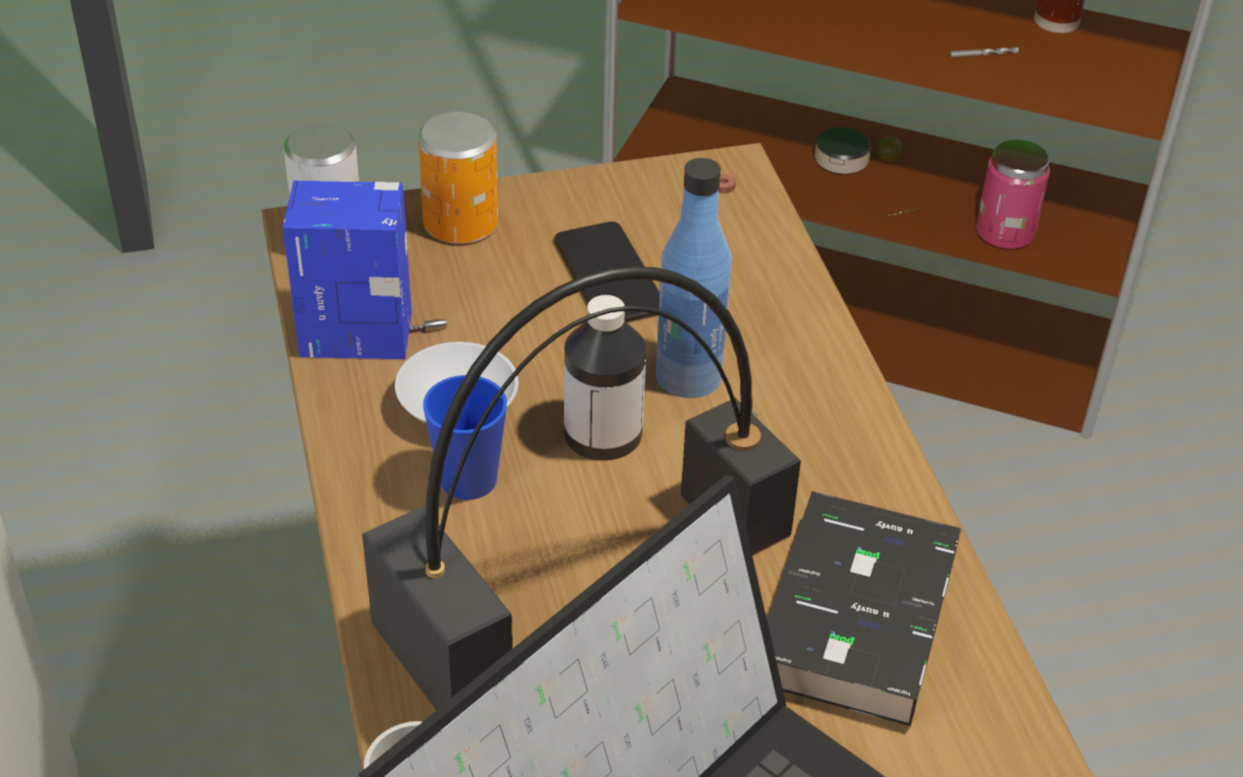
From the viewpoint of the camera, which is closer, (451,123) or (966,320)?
(451,123)

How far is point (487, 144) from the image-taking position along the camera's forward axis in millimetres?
1717

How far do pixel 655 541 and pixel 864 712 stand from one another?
267mm

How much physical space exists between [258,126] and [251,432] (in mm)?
809

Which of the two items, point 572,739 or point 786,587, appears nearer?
point 572,739

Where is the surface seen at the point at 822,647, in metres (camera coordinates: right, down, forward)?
(0.152, 0.196, 1.383)

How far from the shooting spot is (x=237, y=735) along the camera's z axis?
93.61 inches

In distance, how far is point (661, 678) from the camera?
1.26 meters

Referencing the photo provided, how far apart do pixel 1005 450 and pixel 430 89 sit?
1342 millimetres

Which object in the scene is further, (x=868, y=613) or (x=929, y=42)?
(x=929, y=42)

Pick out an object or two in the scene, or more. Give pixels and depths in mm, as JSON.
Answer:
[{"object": "phone", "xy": [605, 253], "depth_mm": 1761}, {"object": "plug", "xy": [431, 325], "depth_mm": 1678}]

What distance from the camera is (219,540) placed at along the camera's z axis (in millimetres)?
2624

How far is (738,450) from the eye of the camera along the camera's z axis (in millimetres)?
1452

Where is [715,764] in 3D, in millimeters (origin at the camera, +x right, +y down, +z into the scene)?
(68, 273, 1322)

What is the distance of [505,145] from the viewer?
3.35 m

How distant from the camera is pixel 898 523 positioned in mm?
1479

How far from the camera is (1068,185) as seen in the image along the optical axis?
9.257 ft

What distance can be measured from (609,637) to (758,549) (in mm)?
310
